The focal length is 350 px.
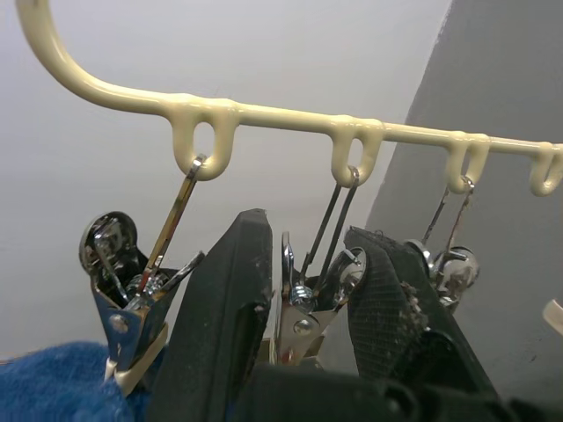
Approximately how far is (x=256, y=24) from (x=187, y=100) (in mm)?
516

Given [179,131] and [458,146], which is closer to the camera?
[179,131]

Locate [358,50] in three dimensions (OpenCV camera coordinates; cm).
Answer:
(15.0, -30.9, 66.0)

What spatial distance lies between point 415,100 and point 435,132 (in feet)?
2.429

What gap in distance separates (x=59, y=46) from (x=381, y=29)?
27.75 inches

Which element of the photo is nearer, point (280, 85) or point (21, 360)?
point (21, 360)

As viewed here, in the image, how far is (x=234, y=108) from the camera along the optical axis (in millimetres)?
107

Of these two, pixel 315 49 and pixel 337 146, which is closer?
pixel 337 146

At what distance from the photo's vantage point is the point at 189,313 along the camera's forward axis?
63mm

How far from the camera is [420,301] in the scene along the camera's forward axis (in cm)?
6.9

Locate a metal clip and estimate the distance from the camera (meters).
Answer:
(303,313), 0.104 meters

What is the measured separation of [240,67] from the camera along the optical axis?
0.567 meters

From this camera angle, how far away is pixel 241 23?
535 millimetres

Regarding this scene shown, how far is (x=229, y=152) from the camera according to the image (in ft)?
0.362

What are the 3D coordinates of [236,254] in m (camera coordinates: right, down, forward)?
(-0.010, 0.009, 0.076)

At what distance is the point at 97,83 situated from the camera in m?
0.091

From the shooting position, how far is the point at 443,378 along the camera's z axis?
0.062 metres

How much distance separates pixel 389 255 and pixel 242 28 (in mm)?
553
